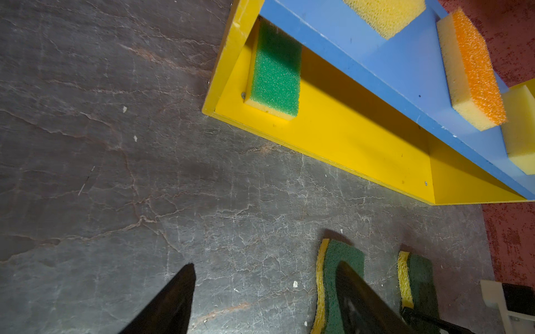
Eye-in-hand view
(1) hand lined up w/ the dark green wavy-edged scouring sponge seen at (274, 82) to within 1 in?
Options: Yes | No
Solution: No
